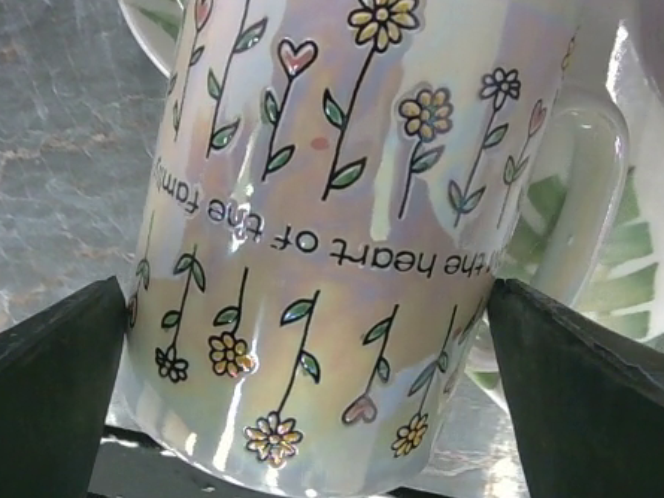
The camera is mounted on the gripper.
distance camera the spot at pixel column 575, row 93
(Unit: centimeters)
18.1
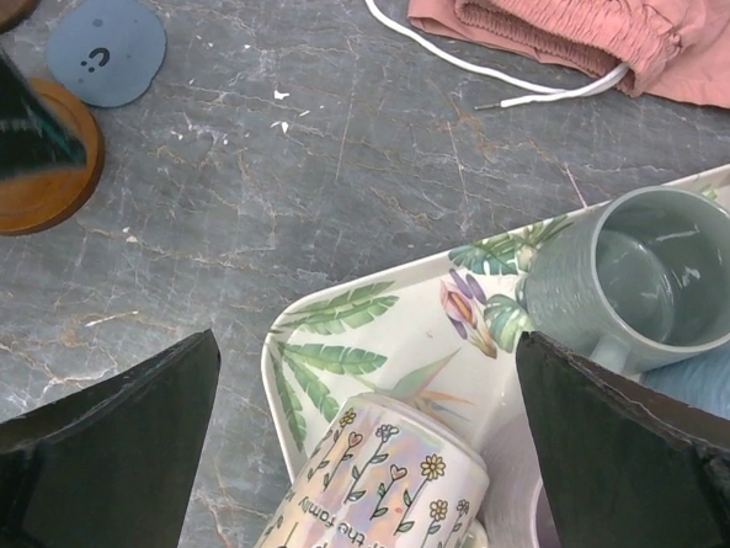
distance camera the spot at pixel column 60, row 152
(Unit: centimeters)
27.0
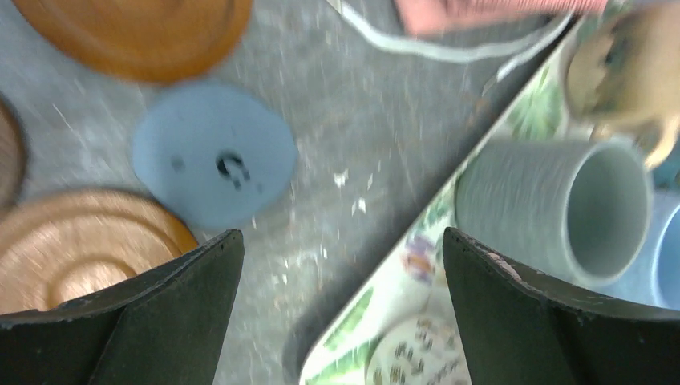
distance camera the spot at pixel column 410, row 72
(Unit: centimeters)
25.0
